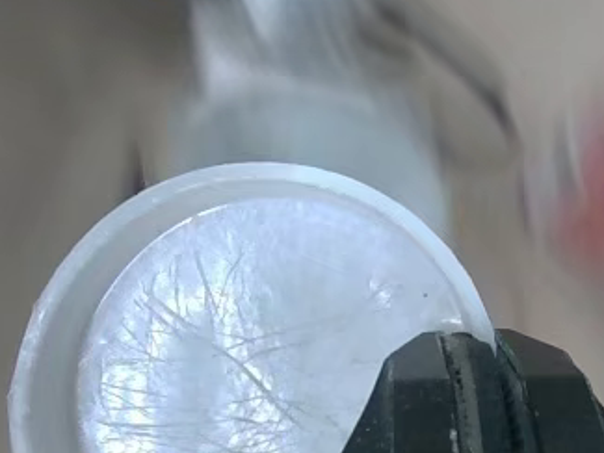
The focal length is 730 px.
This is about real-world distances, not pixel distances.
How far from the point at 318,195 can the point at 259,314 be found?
2.1cm

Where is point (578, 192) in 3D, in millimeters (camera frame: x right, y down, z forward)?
(130, -17, 330)

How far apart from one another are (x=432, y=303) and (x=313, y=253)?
2.0 cm

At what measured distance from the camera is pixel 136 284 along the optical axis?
0.116m

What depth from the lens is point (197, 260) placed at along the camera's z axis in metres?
0.115

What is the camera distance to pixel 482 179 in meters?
0.362

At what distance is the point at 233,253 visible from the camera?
0.114m

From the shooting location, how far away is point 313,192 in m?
0.110

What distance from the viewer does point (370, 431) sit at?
71 mm

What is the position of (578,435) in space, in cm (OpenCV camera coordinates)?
(2.6, 1.9, 6.4)

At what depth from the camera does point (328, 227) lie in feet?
0.365

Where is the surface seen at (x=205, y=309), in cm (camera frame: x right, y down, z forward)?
(-1.5, 1.3, 11.5)

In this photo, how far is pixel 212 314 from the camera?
0.115 meters

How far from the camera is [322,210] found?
111 mm

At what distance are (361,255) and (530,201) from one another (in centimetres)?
28.0
